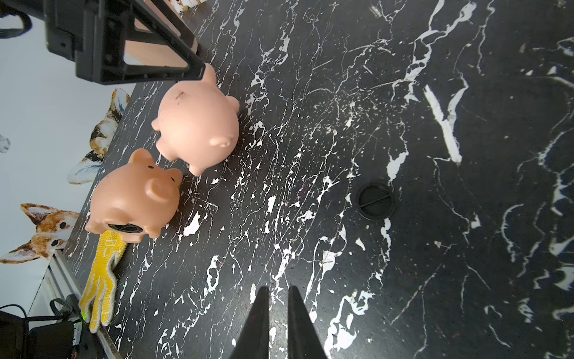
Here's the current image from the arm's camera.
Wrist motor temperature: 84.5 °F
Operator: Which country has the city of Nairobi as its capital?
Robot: Nairobi is the capital of Kenya.
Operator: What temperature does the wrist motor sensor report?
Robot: 84.5 °F
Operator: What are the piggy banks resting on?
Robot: They are resting on a dark surface with a white marble-like pattern.
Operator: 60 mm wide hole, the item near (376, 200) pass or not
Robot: yes
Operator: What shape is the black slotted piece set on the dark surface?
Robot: It is round, like a disc.
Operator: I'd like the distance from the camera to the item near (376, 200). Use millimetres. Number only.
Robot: 194
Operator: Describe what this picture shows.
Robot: A black marble-patterned surface holds some pinkish piggy banks and a yellow glove-shaped item, with dark gripper parts at the edges and animal pictures on a pale background at the left.
